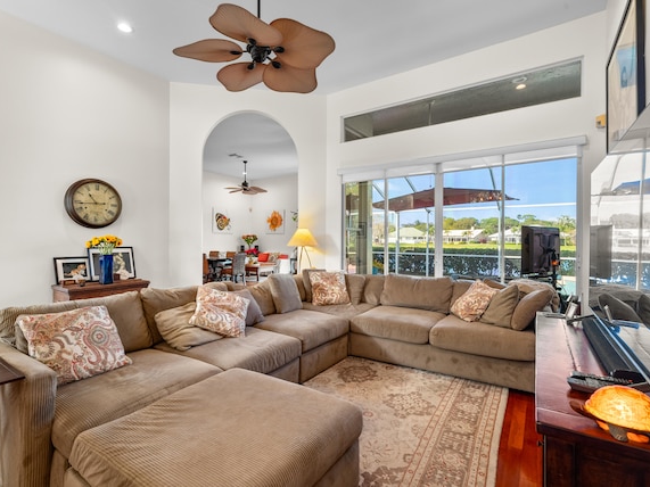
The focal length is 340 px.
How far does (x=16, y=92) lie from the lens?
3.11 m

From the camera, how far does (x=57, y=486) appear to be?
1.43 metres

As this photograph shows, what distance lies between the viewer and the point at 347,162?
17.2ft

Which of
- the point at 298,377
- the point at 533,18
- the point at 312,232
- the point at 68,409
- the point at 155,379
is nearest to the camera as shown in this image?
the point at 68,409

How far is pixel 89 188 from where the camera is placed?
3608mm

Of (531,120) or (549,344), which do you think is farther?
(531,120)

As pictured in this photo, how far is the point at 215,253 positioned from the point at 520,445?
7606 mm

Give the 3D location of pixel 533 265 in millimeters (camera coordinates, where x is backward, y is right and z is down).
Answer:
(-3210, 1955, 209)

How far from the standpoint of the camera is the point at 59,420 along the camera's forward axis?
58.1 inches

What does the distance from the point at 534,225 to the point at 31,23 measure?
17.7ft

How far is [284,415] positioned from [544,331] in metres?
1.72

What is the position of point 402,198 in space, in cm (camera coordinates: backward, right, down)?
(-495, 113, -66)

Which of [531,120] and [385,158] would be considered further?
[385,158]

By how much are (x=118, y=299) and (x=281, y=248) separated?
756cm

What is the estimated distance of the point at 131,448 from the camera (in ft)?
4.03

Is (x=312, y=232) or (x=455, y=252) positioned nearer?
(x=455, y=252)

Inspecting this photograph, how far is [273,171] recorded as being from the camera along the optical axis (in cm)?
935

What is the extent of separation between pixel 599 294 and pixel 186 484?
2.15 meters

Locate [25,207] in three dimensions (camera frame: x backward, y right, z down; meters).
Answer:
(-3.17, -2.89, -0.35)

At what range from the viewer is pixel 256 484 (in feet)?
3.57

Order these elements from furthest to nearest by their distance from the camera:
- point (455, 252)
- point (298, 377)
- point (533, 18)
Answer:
point (455, 252) > point (533, 18) > point (298, 377)

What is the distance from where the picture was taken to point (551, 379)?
142 centimetres

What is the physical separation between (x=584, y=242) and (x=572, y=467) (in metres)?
3.24
